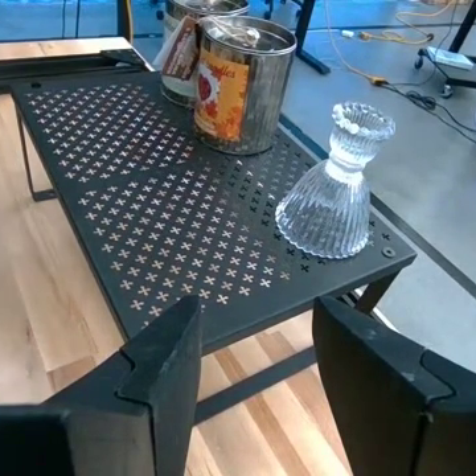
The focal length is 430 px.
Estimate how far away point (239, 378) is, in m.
0.367
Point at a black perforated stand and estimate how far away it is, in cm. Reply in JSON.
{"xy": [169, 202], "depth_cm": 30.9}
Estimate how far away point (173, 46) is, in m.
0.342
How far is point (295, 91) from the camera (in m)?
2.730
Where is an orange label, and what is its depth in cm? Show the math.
Location: (222, 74)
Opposite edges: (214, 136), (225, 59)
Apparent size = sqrt((225 - 214)**2 + (136 - 59)**2) = 78 px
Real size ~ 6.3 cm
Depth = focal length * real size / apparent size = 430 * 6.3 / 78 = 34.7 cm
